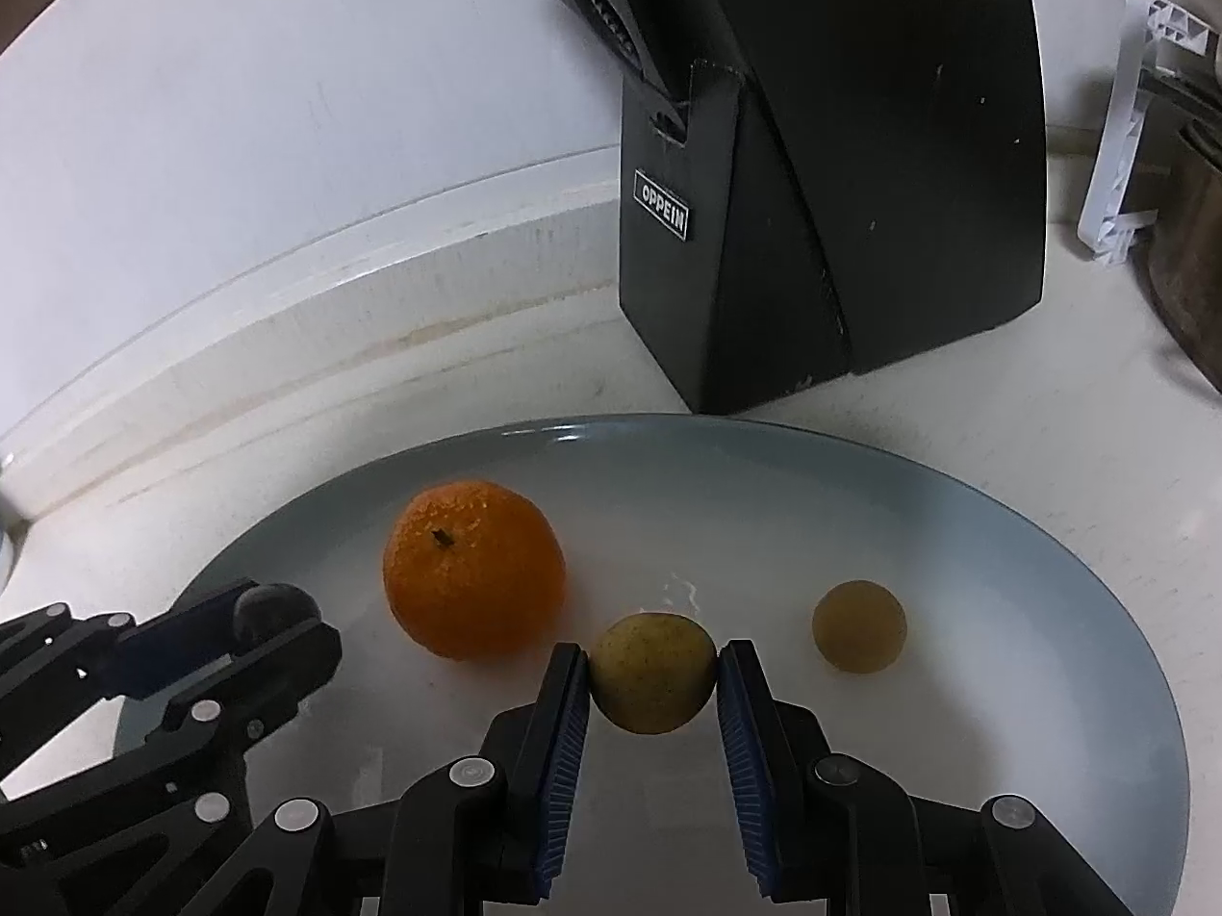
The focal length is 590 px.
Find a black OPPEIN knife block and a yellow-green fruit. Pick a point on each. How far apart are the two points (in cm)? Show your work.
Black OPPEIN knife block: pixel (827, 160), depth ≈ 13.2 cm
Yellow-green fruit: pixel (654, 670), depth ≈ 11.3 cm
Difference in the image plane ≈ 13.1 cm
Depth difference = 13.2 - 11.3 = 1.9 cm
Distance = sqrt(difference in the image plane^2 + depth difference^2) = sqrt(13.1^2 + 1.9^2) = 13.2 cm
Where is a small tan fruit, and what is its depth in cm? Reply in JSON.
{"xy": [860, 626], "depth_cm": 13.4}
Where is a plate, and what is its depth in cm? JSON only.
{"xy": [1125, 639], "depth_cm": 11.3}
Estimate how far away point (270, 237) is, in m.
0.20
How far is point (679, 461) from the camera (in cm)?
17.1
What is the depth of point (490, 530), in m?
0.14
